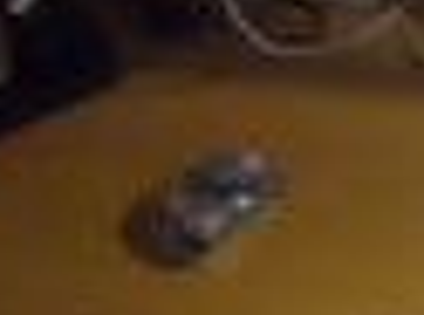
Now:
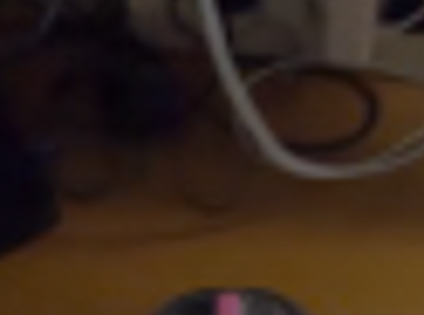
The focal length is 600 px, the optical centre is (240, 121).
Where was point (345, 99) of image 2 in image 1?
[300, 14]
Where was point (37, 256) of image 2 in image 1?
[109, 98]
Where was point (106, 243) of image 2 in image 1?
[150, 91]
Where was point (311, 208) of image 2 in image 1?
[272, 76]
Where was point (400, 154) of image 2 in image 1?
[332, 48]
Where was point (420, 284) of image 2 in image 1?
[333, 117]
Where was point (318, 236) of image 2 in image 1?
[275, 90]
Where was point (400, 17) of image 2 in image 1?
out of view
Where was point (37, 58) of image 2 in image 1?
out of view
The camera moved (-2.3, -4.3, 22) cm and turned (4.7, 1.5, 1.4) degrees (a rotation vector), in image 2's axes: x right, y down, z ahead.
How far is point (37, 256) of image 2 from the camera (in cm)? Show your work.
Same point in image 1: (109, 98)
Lens distortion: too large to triangulate
Depth ≈ 28.7 cm
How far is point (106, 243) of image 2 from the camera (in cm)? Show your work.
Same point in image 1: (150, 91)
Lens distortion: too large to triangulate
Depth ≈ 29.5 cm
